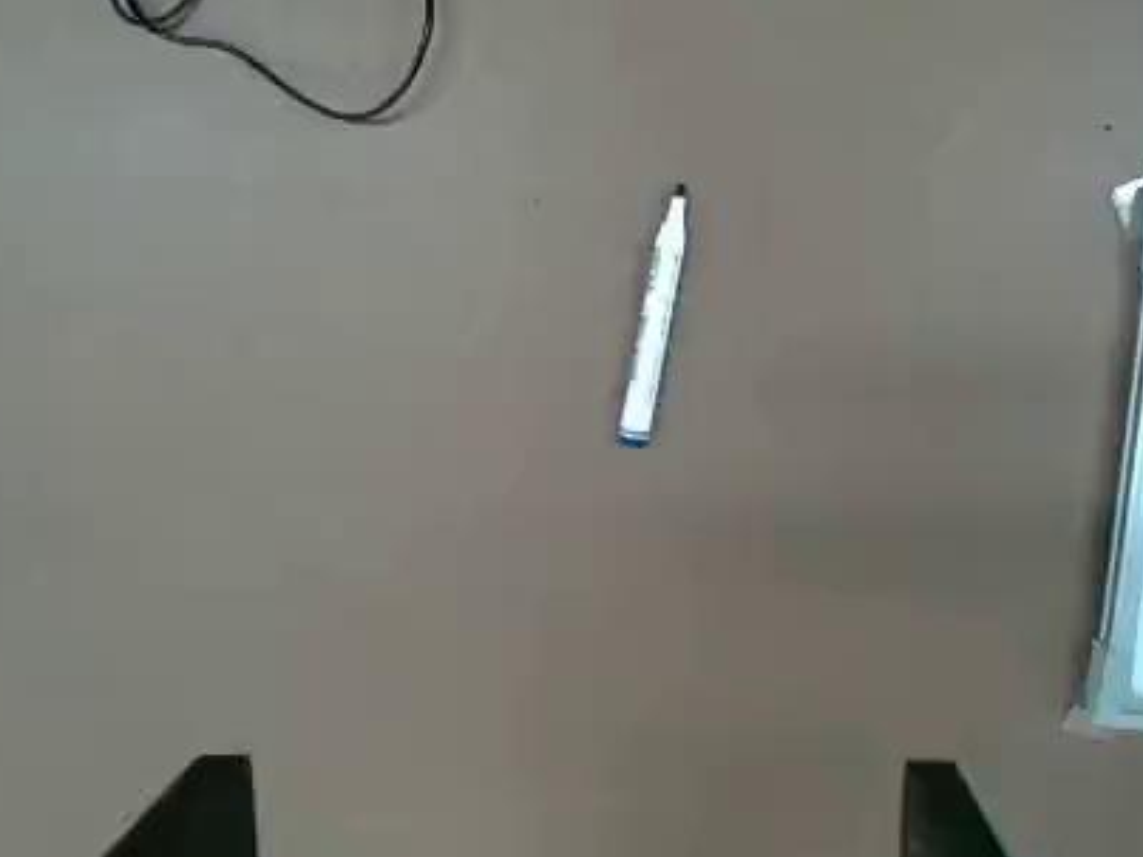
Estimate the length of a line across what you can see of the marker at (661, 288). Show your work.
True size ≈ 13.6 cm
Opposite edges: (632, 443), (682, 184)
Size in the image = √((682 - 632)² + (443 - 184)²) = 264 px
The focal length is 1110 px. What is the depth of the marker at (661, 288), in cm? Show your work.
Distance from the camera = focal length × true size / size in the image = 1110 × 13.6 / 264 = 57.2 cm
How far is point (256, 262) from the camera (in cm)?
57.0
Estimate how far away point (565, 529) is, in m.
0.592
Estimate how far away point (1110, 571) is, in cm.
59.4
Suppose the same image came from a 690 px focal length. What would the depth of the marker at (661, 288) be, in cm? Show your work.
Distance from the camera = focal length × true size / size in the image = 690 × 13.6 / 264 = 35.5 cm
